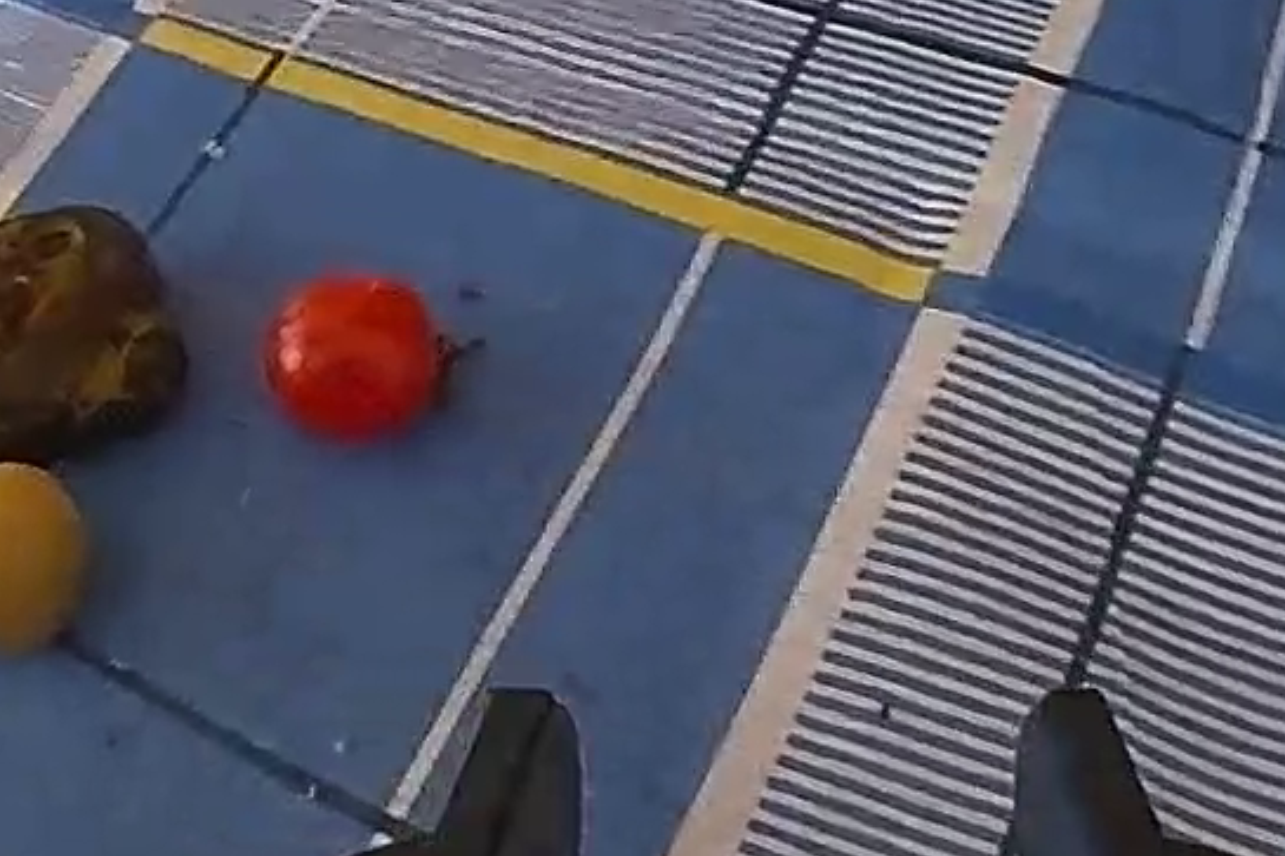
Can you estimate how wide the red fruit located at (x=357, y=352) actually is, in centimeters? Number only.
2.8

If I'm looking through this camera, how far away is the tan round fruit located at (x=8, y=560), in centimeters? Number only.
18.7

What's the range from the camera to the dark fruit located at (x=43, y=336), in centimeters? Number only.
20.4

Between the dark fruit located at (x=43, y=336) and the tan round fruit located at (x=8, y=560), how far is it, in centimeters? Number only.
3.7

